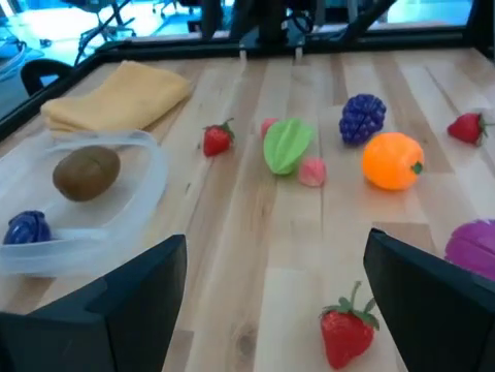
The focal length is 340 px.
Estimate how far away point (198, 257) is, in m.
0.28
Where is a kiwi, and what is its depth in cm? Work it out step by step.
Pixel: (87, 171)
Edges: (60, 192), (115, 152)
Apparent span = sqrt((115 - 60)^2 + (192 - 152)^2) = 68 px
Actual span ≈ 6.5 cm
Distance from the camera = focal length * actual span / apparent span = 340 * 6.5 / 68 = 32.5 cm
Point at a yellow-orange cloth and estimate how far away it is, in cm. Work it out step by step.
Pixel: (141, 91)
Edges: (63, 131), (174, 73)
Apparent span = sqrt((174 - 63)^2 + (131 - 73)^2) = 125 px
Actual span ≈ 18.7 cm
Distance from the camera = focal length * actual span / apparent span = 340 * 18.7 / 125 = 50.9 cm
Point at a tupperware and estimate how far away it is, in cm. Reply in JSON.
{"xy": [70, 251], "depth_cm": 24.0}
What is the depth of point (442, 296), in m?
0.07
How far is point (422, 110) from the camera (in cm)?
43.7
